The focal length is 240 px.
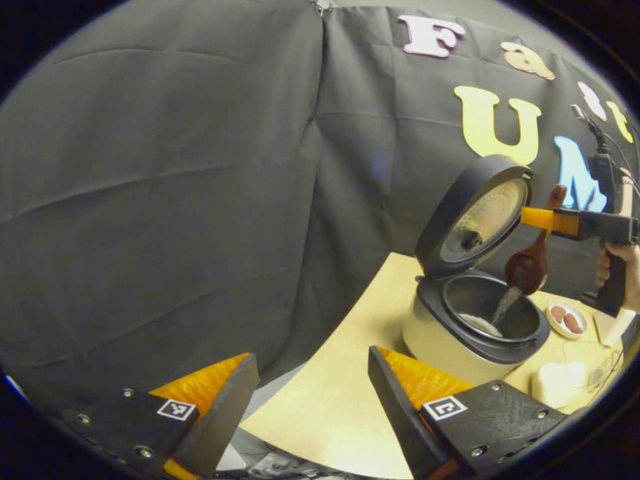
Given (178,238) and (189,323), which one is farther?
(189,323)

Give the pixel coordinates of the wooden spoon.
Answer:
(527, 262)

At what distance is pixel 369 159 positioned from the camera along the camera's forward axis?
83.8cm

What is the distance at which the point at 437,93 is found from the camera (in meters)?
0.648

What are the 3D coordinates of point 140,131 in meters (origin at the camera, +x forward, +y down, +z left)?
(0.372, -0.287, 0.408)

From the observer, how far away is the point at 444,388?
78 millimetres

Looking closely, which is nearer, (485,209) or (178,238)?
(485,209)

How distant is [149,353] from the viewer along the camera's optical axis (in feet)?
1.596

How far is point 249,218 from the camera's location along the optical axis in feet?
2.310

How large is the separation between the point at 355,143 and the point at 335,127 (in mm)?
107

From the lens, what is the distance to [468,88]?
0.578m

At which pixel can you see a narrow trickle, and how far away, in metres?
(502, 307), 0.390 metres

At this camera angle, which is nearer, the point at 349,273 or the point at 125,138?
the point at 125,138

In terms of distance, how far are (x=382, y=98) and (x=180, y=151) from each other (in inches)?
29.13

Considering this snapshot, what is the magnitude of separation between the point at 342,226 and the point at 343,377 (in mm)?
691

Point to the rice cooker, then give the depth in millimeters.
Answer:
(471, 325), 280 millimeters

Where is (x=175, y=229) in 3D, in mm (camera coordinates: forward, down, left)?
(523, -32, 367)

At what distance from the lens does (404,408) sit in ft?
0.227

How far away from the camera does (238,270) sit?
2.356 feet

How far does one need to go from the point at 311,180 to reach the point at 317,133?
0.709 ft
